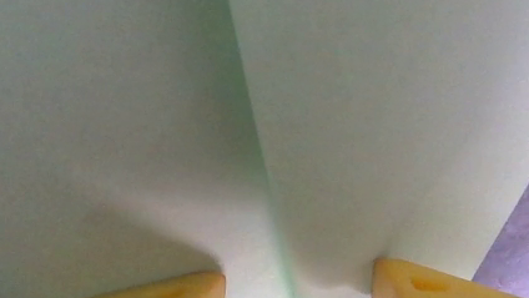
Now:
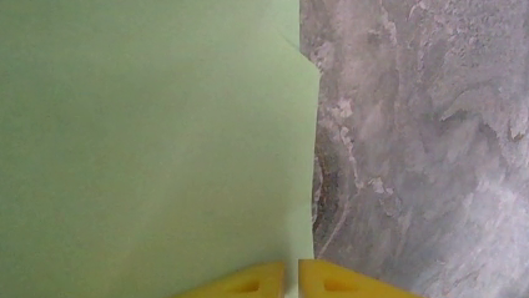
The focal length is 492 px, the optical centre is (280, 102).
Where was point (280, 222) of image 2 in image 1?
[415, 158]
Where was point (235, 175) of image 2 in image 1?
[405, 99]
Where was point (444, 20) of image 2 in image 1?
out of view
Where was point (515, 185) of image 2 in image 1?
out of view
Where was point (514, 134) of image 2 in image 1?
out of view
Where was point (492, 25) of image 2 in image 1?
out of view
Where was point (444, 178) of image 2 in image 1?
out of view
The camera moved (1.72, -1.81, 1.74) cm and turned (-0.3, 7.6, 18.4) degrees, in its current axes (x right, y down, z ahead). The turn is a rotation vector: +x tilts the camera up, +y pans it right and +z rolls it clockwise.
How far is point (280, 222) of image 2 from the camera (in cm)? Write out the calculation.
Same point in image 1: (415, 158)
Lens distortion: small
Without the rotation = (415, 158) rotated by (0.3, -7.6, -18.4) degrees = (358, 120)
Disparity in y = 120 − 222 = -102 px
Pixels from centre = 120 − 102 = 18 px
Depth = (focal length × move down − pixels from centre × move ahead) ÷ disparity = (492 × (-1.81) − 18 × 1.74) ÷ (-102) = (-890.52 − 31.32) ÷ (-102) = -921.84 ÷ (-102) = 9.0 cm
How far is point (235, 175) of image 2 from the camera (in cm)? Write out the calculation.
Same point in image 1: (405, 99)
Lens distortion: small
Without the rotation = (405, 99) rotated by (0.3, -7.6, -18.4) degrees = (331, 68)
Disparity in y = 68 − 175 = -107 px
Pixels from centre = 68 − 102 = -34 px
Depth = (focal length × move down − pixels from centre × move ahead) ÷ disparity = (492 × (-1.81) − (-34) × 1.74) ÷ (-107) = (-890.52 − (-59.16)) ÷ (-107) = -831.36 ÷ (-107) = 7.8 cm
